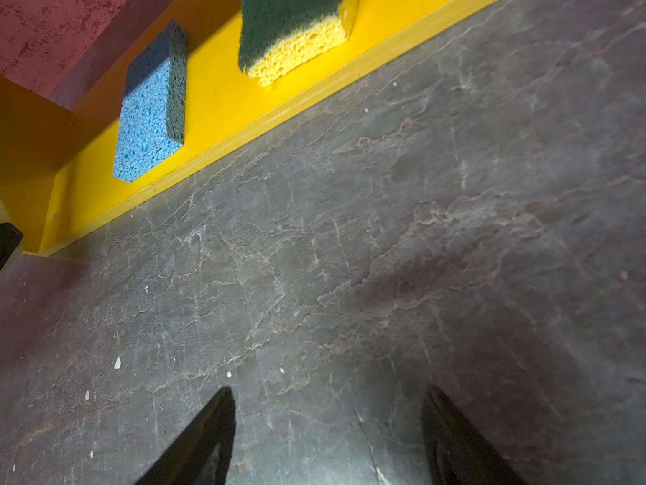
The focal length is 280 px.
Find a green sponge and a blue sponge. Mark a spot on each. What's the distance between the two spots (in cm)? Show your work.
Green sponge: at (291, 30), depth ≈ 14.8 cm
Blue sponge: at (151, 114), depth ≈ 22.6 cm
Difference across the image ≈ 12.1 cm
Depth difference = 22.6 − 14.8 = 7.8 cm
Total distance = √(difference across the image² + depth difference²) = √(12.1² + 7.8²) = 14.4 cm
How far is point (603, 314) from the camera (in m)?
0.09
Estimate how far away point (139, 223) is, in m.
0.25
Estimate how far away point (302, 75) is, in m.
0.17
